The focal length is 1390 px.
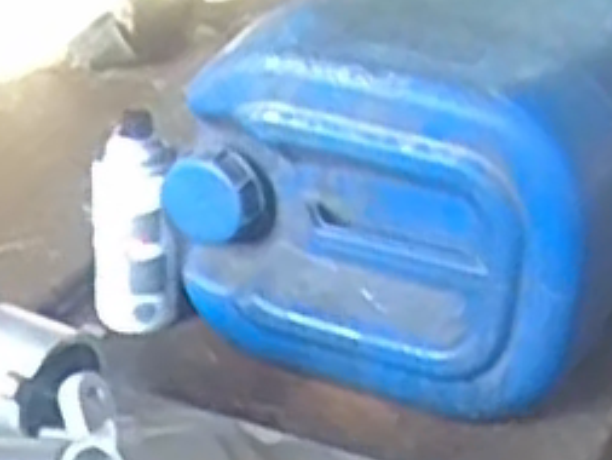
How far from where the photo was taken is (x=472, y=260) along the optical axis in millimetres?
867

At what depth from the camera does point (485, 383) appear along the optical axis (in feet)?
2.95

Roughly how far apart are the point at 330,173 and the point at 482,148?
124mm

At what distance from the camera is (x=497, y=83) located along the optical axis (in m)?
0.85

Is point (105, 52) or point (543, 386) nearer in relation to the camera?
point (543, 386)

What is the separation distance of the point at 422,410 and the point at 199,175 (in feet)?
0.71

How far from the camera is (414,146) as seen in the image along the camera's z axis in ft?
2.76

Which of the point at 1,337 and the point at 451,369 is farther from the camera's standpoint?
the point at 451,369

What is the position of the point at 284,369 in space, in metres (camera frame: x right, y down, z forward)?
(-0.015, 0.097, 0.972)

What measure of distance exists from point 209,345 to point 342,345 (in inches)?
4.32

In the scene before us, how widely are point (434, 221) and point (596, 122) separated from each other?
4.71 inches

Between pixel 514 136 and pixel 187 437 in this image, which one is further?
pixel 514 136

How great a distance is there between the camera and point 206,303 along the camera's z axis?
98.2cm

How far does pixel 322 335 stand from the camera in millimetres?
932

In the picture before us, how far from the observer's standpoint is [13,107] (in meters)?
1.31

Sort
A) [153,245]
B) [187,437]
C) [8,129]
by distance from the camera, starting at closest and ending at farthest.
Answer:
[187,437] < [153,245] < [8,129]

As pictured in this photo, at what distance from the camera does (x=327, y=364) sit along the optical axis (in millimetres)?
945

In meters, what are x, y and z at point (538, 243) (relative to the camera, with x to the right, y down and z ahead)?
(0.143, 0.008, 0.852)

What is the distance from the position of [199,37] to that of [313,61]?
0.72 meters

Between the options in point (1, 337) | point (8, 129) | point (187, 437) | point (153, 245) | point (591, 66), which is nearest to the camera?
point (187, 437)

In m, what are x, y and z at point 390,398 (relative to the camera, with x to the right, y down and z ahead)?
(0.057, 0.112, 0.929)

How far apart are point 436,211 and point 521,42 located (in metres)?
0.13

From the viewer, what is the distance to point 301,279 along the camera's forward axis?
944 millimetres
